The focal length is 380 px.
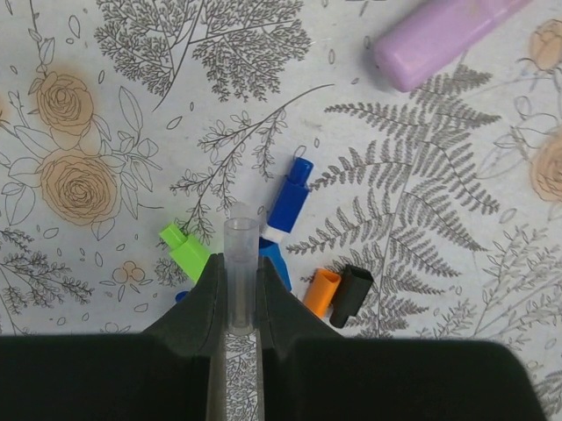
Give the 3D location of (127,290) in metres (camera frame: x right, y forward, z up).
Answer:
(-0.085, 0.201, -0.044)

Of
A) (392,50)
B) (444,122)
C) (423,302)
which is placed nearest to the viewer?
(392,50)

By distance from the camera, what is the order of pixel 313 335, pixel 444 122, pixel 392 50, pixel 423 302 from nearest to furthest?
pixel 313 335 → pixel 392 50 → pixel 444 122 → pixel 423 302

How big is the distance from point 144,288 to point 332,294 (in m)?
0.101

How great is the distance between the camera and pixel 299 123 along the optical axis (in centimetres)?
17.4

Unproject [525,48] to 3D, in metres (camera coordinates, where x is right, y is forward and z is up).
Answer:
(0.103, 0.168, 0.068)

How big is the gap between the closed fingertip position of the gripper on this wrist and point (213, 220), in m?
0.047

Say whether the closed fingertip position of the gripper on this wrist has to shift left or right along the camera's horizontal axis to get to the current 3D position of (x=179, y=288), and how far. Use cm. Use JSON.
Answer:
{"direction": "left", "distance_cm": 4.1}

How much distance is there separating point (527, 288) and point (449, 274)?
0.145 feet

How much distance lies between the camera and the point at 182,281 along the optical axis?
201mm

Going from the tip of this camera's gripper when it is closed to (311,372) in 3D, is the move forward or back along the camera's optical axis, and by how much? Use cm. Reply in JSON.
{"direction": "back", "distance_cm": 11.0}

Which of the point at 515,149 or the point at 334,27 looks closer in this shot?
the point at 334,27

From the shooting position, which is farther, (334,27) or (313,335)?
(334,27)

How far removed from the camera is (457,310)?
21.5 centimetres

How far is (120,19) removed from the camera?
0.154m

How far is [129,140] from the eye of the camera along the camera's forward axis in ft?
0.565

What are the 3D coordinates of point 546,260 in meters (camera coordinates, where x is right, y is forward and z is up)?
(0.137, 0.206, -0.026)

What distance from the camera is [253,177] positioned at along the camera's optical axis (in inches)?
7.15

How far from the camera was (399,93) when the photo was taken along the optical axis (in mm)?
171

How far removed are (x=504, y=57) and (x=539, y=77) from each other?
0.062 feet

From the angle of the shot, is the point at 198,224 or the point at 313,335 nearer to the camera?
the point at 313,335

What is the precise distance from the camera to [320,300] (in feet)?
0.649

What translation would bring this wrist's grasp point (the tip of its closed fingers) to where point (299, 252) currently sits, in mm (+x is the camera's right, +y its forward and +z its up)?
(23, 49, -1)

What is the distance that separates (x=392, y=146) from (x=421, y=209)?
0.118ft

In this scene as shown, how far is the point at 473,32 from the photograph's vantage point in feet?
0.485

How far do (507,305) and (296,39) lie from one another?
0.180 meters

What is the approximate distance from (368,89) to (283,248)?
86 mm
